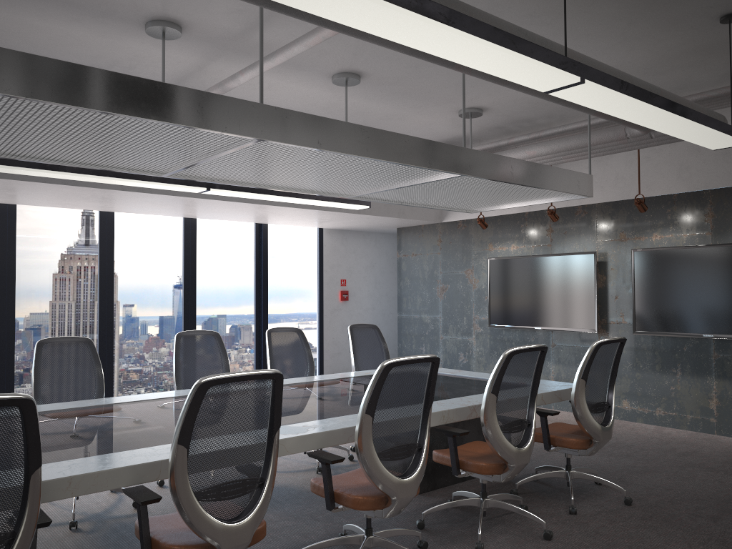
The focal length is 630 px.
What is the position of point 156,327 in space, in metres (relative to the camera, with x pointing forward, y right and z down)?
(8.67, -2.87, 0.73)

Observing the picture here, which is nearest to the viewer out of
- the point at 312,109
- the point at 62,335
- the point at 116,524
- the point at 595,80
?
the point at 595,80

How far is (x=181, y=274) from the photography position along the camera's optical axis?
8928mm

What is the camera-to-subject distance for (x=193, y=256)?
29.6 feet

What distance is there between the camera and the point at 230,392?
101 inches

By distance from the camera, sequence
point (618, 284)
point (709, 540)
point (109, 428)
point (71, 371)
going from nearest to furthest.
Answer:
1. point (109, 428)
2. point (709, 540)
3. point (71, 371)
4. point (618, 284)

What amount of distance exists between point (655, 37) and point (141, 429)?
174 inches

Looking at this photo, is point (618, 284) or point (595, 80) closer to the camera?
point (595, 80)

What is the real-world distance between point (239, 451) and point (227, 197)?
496 cm

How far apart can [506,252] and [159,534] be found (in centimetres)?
671

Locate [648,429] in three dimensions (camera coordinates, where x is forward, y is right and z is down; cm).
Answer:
(677, 302, 166)

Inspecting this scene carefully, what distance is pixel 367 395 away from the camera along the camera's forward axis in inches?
121

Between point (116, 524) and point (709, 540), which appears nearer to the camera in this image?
point (709, 540)

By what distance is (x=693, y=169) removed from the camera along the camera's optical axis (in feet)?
22.1

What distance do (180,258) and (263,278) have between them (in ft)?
4.34

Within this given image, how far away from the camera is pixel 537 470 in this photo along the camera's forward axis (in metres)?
4.92

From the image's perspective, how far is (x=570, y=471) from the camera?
4571 millimetres

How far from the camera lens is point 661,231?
698 centimetres

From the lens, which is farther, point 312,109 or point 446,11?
point 312,109

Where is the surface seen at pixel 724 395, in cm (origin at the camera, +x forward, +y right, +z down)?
(646, 365, 124)

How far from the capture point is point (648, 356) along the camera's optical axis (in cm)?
707

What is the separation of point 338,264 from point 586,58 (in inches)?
279

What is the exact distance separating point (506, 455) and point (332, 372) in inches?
272
